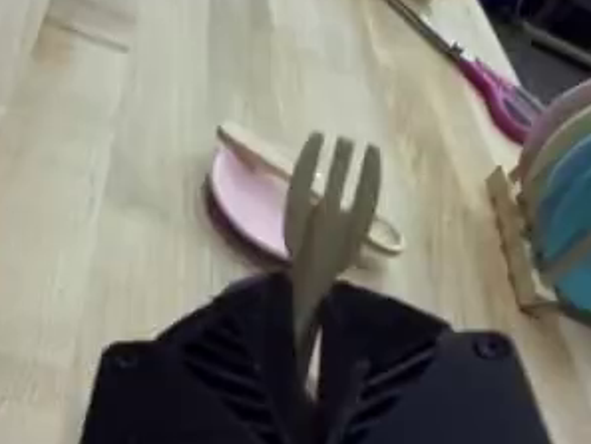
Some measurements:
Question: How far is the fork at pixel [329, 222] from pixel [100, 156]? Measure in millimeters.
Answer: 165

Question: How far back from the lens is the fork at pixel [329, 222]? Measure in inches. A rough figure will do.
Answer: 8

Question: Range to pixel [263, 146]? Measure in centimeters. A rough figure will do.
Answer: 36

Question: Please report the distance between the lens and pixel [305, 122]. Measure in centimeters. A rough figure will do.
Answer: 44

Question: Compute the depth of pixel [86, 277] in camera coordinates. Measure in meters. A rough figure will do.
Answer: 0.28

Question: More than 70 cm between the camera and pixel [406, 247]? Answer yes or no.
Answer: No.

